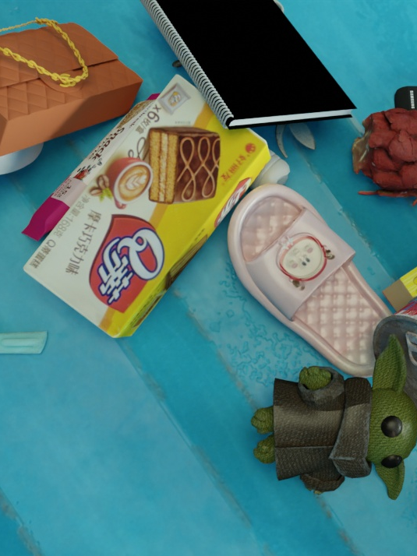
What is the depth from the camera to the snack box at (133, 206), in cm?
67.6
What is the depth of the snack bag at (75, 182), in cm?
70.1
